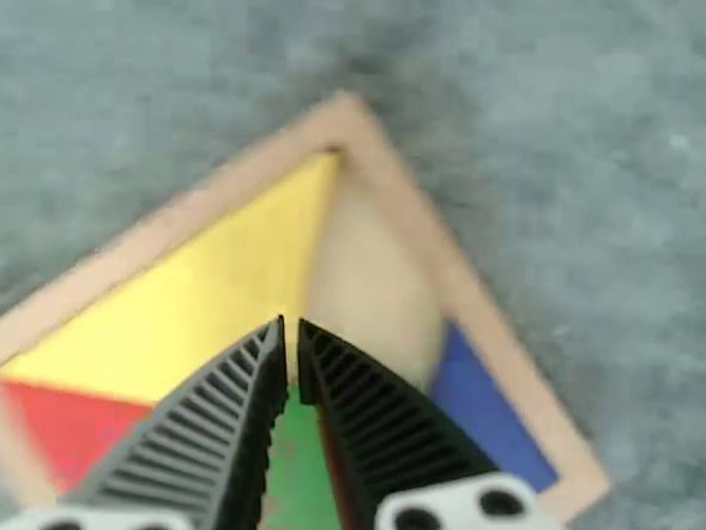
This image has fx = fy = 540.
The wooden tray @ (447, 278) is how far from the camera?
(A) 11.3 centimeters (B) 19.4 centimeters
A
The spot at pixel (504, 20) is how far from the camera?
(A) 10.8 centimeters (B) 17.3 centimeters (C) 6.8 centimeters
A
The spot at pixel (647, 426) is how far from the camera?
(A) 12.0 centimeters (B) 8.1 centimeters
A
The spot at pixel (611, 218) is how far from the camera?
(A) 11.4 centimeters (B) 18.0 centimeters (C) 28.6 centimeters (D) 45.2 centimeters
A
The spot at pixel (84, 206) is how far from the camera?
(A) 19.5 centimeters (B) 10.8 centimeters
B
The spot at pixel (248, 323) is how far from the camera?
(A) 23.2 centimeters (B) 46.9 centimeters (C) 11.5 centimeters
C
